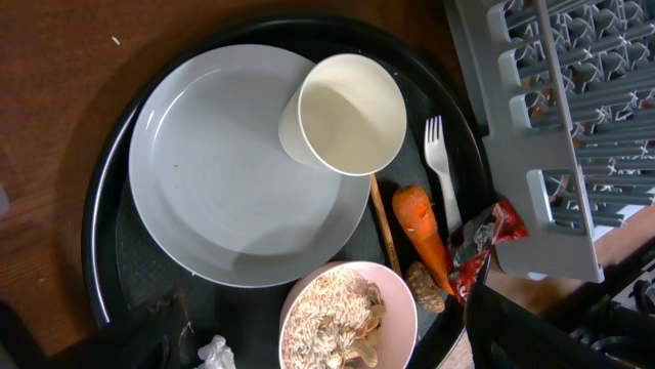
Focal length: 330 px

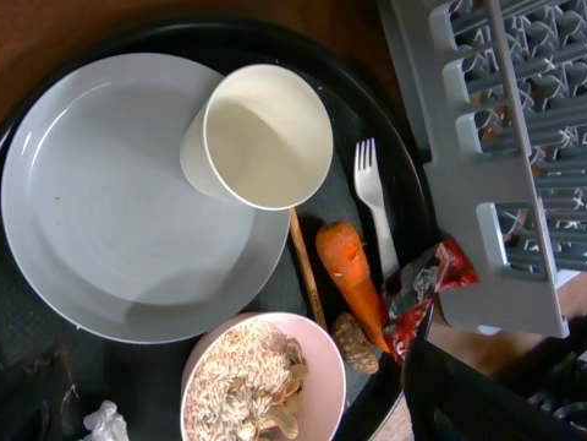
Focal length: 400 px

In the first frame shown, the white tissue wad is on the left.
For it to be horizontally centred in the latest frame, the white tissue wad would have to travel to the right.
